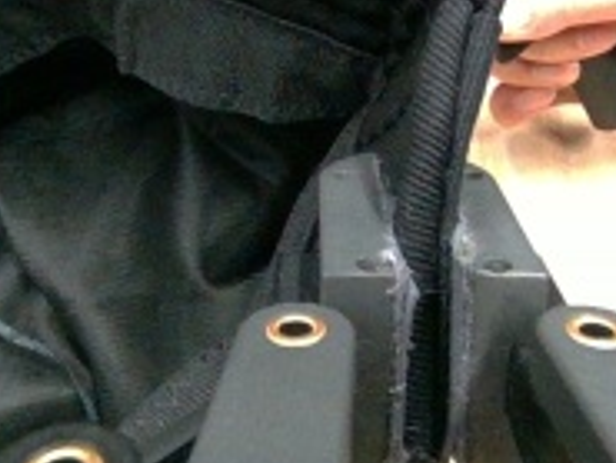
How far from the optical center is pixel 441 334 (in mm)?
83

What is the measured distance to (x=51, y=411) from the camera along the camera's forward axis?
246 mm

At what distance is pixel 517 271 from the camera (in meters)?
0.07

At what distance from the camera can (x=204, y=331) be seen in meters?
0.25

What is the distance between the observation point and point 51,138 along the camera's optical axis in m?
0.26

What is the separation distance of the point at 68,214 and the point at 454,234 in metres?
0.21

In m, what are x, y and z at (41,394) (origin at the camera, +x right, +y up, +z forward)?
(-0.089, -0.054, 0.250)

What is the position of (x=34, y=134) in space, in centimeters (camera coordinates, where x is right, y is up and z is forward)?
(-9.8, 3.5, 26.3)

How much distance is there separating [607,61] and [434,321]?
0.692ft

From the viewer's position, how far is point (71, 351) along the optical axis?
0.26 metres

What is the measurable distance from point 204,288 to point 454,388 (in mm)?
186

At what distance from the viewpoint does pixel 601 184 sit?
0.29 m

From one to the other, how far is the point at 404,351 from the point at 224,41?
0.13 metres

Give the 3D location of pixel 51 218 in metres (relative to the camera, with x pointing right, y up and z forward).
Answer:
(-0.091, 0.005, 0.262)

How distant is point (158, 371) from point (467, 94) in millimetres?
185

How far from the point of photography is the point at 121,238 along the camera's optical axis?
0.26m

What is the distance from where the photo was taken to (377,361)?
7.9 cm
